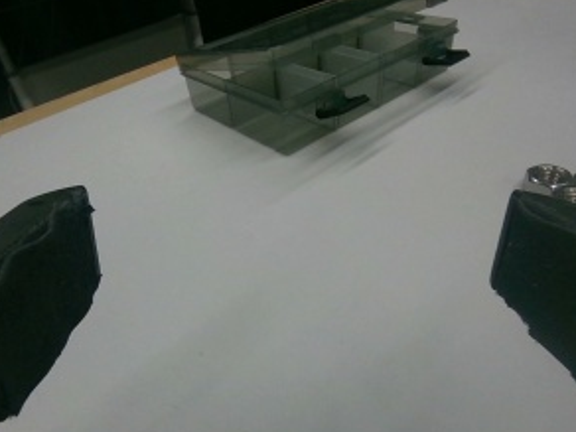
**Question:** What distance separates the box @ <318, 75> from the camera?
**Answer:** 11.8in

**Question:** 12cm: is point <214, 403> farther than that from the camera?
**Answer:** yes

